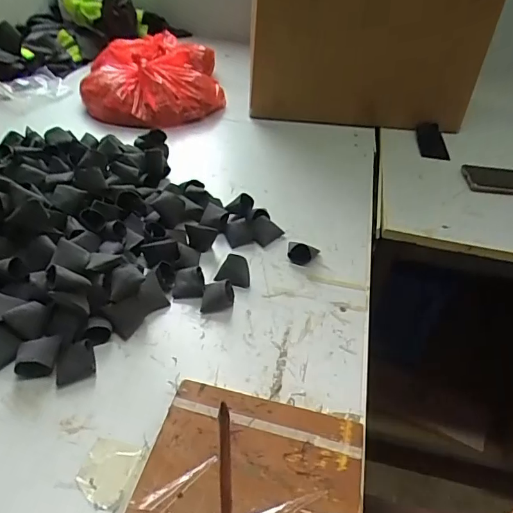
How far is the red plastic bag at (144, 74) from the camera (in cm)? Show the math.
Edge pixels: (79, 90), (214, 68)
Actual size ≈ 29.0 cm
Size in pixels = √((214 − 79)² + (90 − 68)²) = 137 px
Focal length ≈ 450 px
Depth = focal length × actual size ÷ size in pixels = 450 × 29.0 ÷ 137 = 95.3 cm
